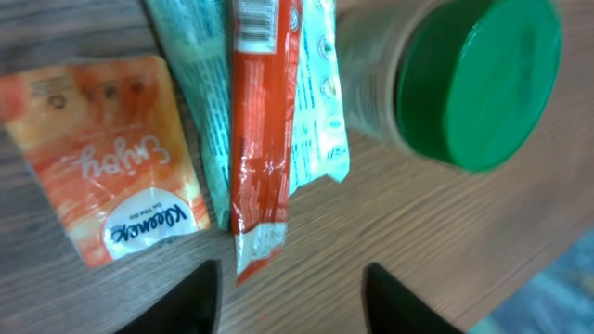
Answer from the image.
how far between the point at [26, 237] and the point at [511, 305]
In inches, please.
23.7
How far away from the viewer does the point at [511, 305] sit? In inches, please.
18.5
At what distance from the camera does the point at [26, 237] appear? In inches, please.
5.0
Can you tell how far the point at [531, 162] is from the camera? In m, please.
0.330
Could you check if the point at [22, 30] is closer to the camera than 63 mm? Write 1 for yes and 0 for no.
0
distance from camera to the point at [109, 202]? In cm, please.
11.3
